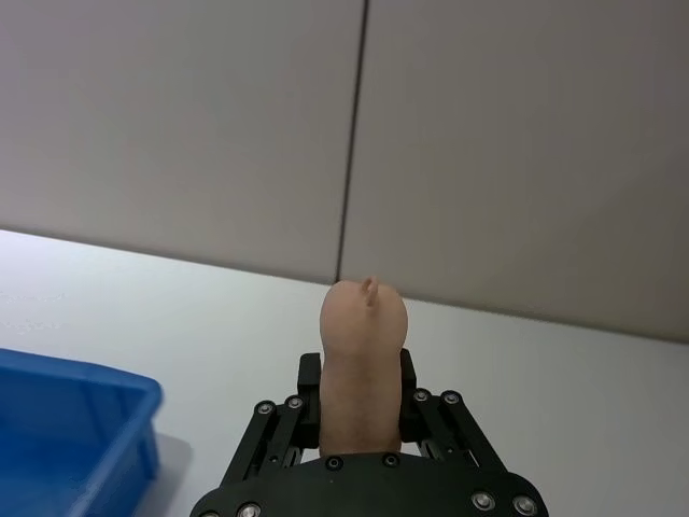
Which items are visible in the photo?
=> The photo shows a black gripper, a peach-coloured rounded object between its fingers, part of a blue container, a white surface and light grey panels behind it.
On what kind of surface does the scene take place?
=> A plain white surface
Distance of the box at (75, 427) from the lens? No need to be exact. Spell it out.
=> twenty-nine centimetres
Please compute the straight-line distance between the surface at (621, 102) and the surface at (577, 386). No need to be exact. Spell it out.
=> twenty-five centimetres
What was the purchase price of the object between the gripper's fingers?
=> The price of that object cannot be determined from the photo.
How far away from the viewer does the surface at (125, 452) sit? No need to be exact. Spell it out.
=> twenty-three centimetres
